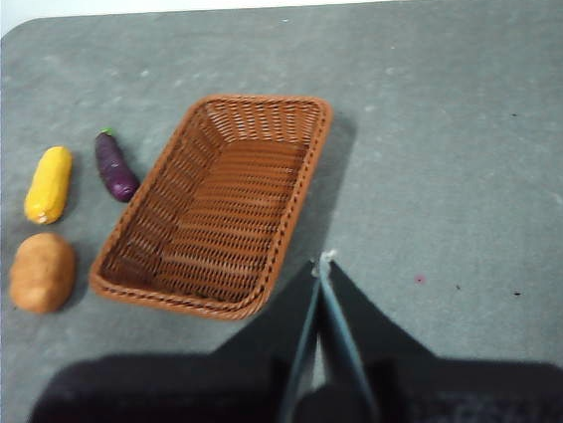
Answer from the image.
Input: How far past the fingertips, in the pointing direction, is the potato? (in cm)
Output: 28.9 cm
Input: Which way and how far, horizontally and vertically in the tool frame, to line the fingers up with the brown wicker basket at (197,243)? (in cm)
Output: 14.2 cm left; 17.1 cm down
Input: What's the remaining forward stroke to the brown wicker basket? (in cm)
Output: 32.5 cm
